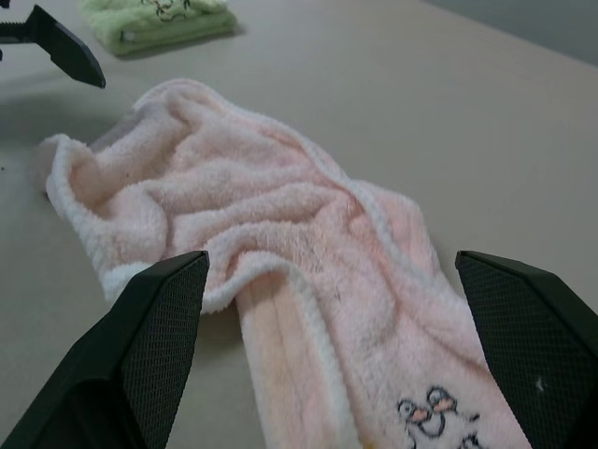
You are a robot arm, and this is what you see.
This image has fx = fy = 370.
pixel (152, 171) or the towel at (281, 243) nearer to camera the towel at (281, 243)
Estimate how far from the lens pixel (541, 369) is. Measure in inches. about 2.7 inches
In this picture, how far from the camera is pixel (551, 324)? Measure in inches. about 2.6 inches
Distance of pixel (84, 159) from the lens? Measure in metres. about 0.238 metres
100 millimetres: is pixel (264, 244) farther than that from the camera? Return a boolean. true
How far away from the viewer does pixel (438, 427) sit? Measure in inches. about 6.6 inches
